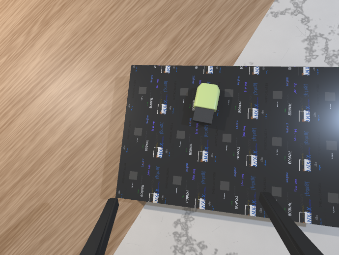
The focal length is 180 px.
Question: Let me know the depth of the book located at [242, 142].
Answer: 8.0 in.

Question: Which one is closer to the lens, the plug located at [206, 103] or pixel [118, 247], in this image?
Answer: The plug located at [206, 103].

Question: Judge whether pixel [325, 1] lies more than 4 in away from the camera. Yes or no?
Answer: Yes.

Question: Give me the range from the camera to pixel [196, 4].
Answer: 10.6 in.

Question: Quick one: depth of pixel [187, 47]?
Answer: 10.3 in.

